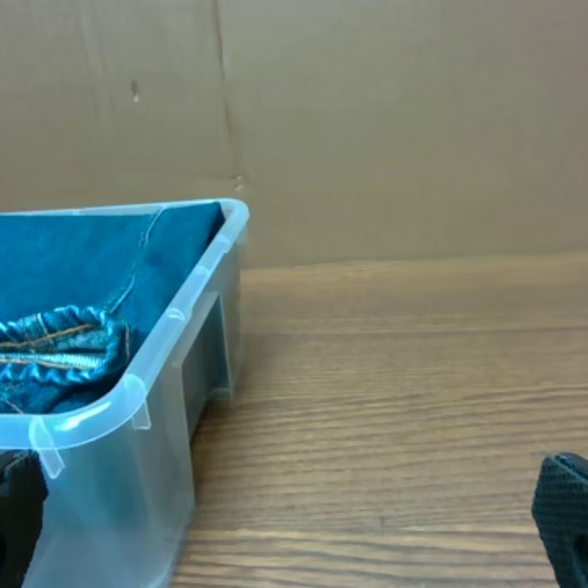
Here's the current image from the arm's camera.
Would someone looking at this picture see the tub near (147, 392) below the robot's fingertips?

no

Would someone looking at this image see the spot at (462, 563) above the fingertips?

no

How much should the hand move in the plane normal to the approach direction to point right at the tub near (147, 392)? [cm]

left 5.9 centimetres, then down 5.7 centimetres

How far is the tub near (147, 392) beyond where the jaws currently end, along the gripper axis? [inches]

4.3 inches

